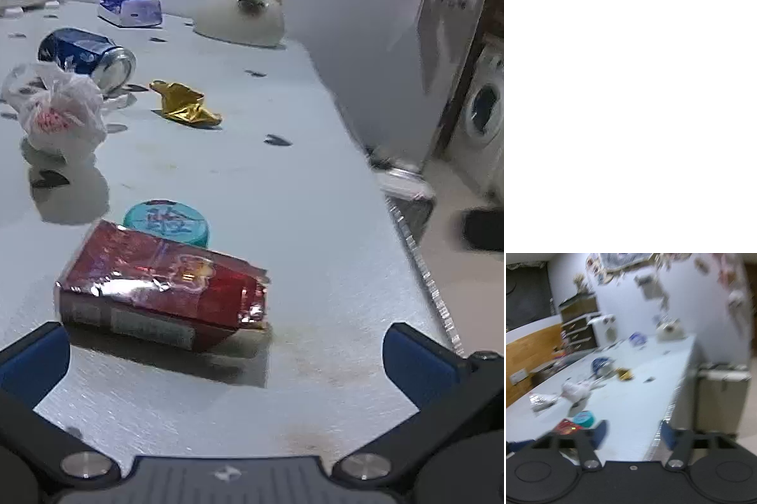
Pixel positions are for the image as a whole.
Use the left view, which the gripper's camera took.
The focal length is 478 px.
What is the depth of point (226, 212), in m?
0.316
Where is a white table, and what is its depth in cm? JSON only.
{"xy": [290, 197], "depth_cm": 35.5}
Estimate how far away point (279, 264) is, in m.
0.276
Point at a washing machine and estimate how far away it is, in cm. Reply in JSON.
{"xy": [490, 102], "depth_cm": 254.1}
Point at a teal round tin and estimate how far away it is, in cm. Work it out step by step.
Position in the image: (165, 221)
Opposite edges: (127, 210), (209, 229)
Size in pixels = sqrt((209 - 127)^2 + (229 - 210)^2) = 84 px
Real size: about 4.7 cm
Depth = focal length * real size / size in pixels = 478 * 4.7 / 84 = 26.7 cm
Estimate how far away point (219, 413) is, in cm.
17.9
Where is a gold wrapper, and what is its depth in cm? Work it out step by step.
Position in the image: (186, 105)
Opposite edges: (160, 95), (221, 120)
Size in pixels = sqrt((221 - 160)^2 + (120 - 95)^2) = 66 px
Real size: about 6.3 cm
Depth = focal length * real size / size in pixels = 478 * 6.3 / 66 = 45.6 cm
